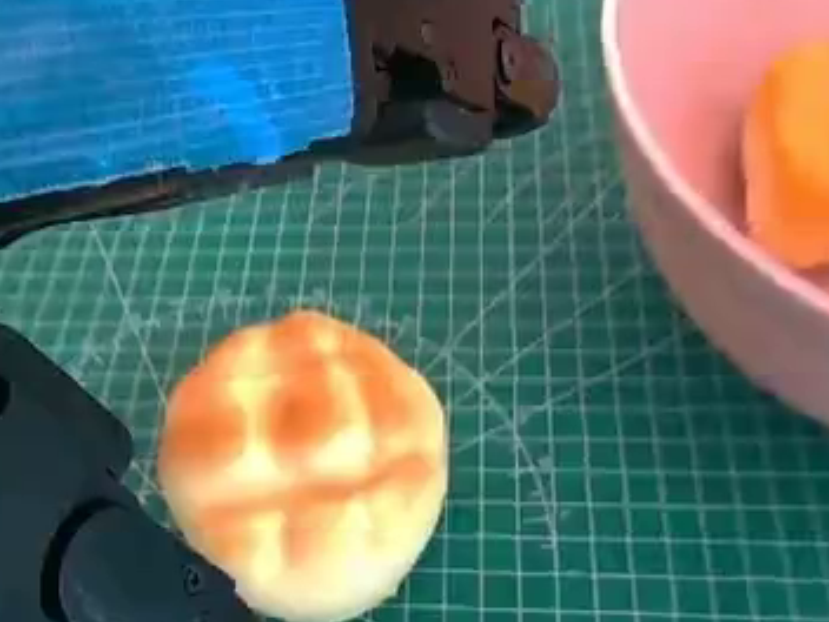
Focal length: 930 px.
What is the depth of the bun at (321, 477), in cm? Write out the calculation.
True size ≈ 7.5 cm
Edge pixels: (202, 358), (410, 566)
Size in the image = √((410 - 202)² + (566 - 358)²) = 294 px
Depth = focal length × true size / size in the image = 930 × 7.5 / 294 = 23.7 cm
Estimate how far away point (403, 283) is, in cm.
29.7
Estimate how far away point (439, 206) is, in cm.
31.3
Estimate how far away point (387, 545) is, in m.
0.213
